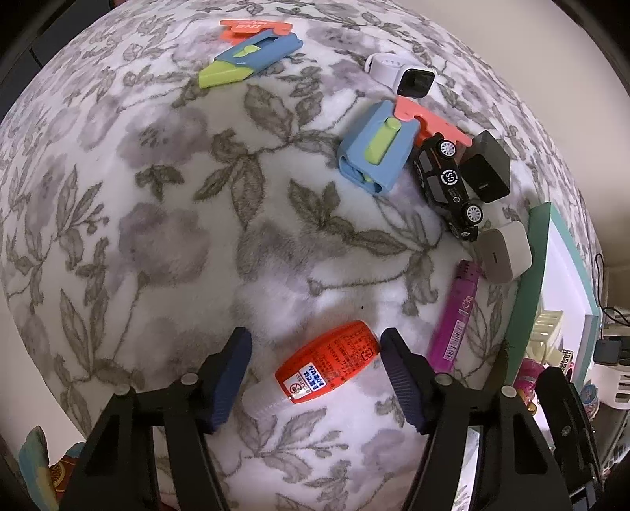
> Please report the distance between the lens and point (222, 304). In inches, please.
4.7 in from the camera.
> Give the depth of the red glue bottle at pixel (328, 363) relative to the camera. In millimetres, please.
It's roughly 104 mm from the lens.
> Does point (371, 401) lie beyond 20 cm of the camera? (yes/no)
No
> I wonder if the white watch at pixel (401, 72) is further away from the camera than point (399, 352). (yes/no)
Yes
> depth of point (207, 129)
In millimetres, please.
Somewhere near 125 mm.
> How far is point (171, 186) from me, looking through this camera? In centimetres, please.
Around 11.9 cm.
